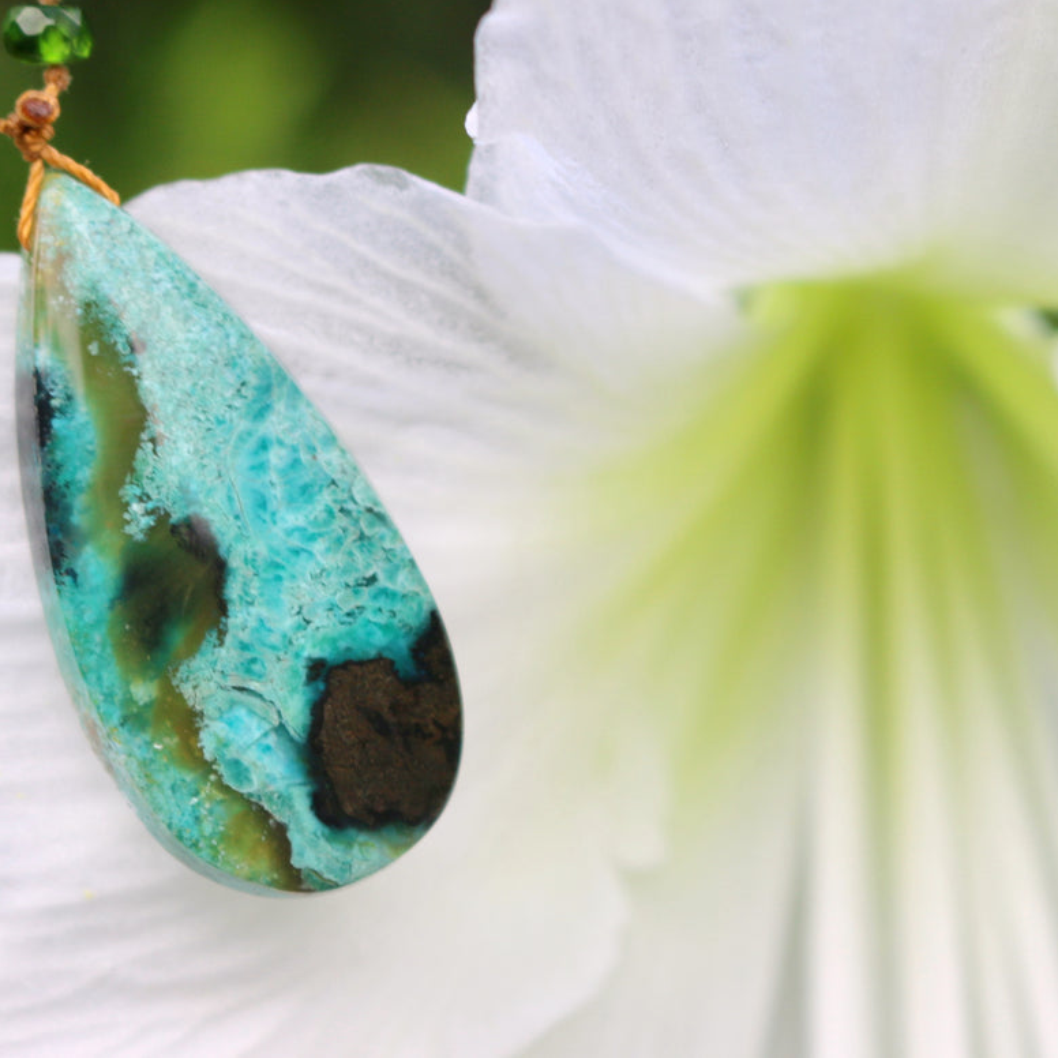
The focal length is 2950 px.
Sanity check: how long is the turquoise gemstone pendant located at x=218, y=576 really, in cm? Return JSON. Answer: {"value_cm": 4.6}
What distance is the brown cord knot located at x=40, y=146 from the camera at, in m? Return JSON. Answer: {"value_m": 0.186}
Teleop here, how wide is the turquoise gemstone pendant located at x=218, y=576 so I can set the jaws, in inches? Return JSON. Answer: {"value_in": 0.8}
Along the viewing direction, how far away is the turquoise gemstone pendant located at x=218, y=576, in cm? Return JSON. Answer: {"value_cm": 17.9}
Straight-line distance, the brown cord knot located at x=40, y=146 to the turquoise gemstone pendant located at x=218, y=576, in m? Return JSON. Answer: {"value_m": 0.030}
